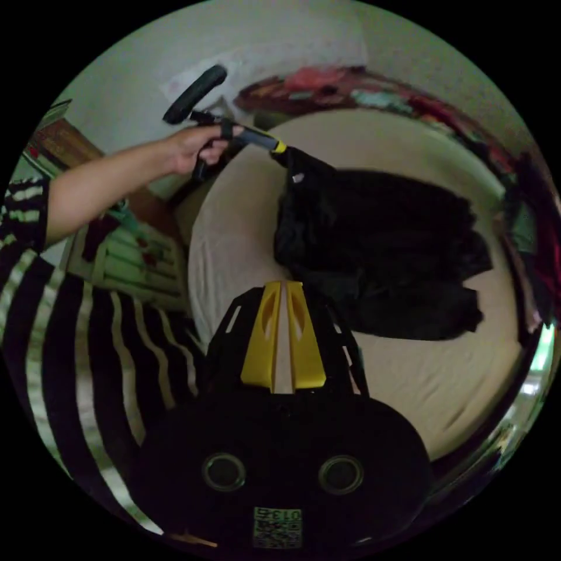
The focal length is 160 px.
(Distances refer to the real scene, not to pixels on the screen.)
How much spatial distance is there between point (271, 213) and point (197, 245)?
0.666 feet

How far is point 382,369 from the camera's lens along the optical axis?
0.691 feet

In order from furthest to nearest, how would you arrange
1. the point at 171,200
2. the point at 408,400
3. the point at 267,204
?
the point at 171,200, the point at 267,204, the point at 408,400

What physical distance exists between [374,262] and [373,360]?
0.522 ft

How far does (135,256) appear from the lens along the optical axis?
715mm

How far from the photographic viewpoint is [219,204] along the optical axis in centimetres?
38.5

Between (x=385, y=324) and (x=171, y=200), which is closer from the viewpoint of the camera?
(x=385, y=324)

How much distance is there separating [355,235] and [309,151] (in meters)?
0.293

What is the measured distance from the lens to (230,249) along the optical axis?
338 mm

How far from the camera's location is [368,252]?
9.99 inches

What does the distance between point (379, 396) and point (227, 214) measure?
1.598 ft

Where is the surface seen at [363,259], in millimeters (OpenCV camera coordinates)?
(136, -43, 254)

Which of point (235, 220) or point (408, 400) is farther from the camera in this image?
point (235, 220)

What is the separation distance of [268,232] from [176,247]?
1.116 meters

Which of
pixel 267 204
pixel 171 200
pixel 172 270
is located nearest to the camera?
pixel 267 204

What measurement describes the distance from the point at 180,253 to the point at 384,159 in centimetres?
131.4

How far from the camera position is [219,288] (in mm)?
325

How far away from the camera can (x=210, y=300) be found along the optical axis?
0.332 metres

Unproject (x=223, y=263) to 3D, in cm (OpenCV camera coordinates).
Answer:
(-12.5, -4.6, 33.5)

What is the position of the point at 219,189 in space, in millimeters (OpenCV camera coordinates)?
(-179, -274, 403)

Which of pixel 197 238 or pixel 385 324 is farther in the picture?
pixel 197 238

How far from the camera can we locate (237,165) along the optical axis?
1.353ft

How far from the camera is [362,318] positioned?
0.236 meters
